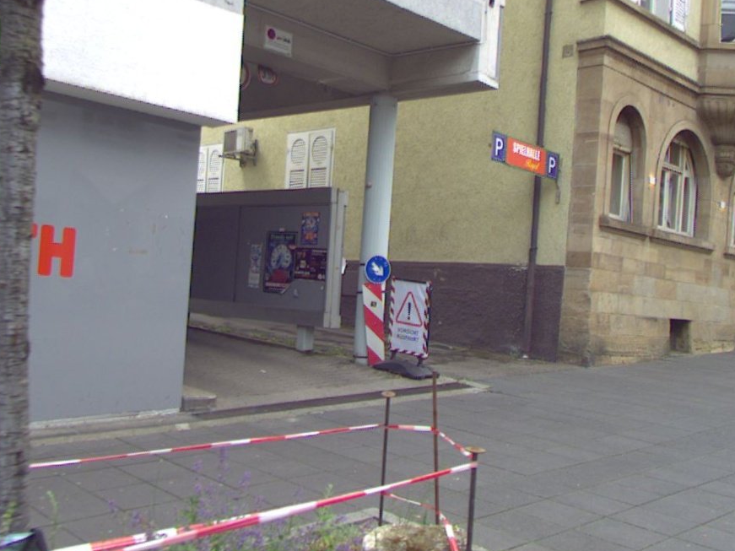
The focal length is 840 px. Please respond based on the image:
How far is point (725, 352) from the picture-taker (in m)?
14.8

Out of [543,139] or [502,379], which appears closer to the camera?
[502,379]

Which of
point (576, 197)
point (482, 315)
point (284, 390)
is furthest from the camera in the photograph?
point (482, 315)

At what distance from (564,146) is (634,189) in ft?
5.05

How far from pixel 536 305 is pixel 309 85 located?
4.67 metres

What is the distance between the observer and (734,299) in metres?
16.2

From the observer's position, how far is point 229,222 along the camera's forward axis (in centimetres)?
1228

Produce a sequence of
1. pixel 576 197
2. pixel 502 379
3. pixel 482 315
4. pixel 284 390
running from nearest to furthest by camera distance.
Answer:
1. pixel 284 390
2. pixel 502 379
3. pixel 576 197
4. pixel 482 315

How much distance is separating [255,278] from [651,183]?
21.0 feet

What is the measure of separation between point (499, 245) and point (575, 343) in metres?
1.99

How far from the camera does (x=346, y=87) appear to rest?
11.0 metres

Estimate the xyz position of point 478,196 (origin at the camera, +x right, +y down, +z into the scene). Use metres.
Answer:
(1.76, -1.24, 13.87)

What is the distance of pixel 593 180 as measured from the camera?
1254 cm

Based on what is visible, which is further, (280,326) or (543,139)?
(280,326)

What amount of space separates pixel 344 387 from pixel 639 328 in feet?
20.6

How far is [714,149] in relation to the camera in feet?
50.0

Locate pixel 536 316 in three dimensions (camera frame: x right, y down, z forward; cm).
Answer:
(250, 58, 1294)

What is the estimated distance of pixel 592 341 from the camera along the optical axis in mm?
12340

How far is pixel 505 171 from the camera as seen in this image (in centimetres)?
1354

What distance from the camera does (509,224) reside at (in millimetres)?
13453

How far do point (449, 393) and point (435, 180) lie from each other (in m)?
5.98

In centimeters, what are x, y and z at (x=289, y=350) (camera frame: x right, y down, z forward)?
(-103, 95, 1096)

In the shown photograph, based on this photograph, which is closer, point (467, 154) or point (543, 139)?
point (543, 139)
